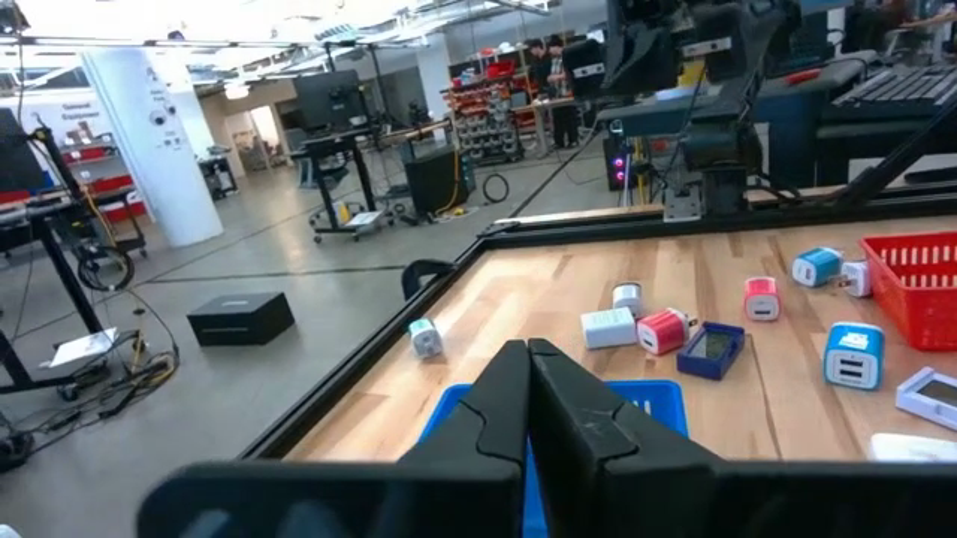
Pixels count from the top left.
Compute the distance between the fingertips and the blue tray at (655,395). Give it in inches. Use a full sentence.
Answer: The blue tray at (655,395) lies roughly 8.5 inches from the fingertips.
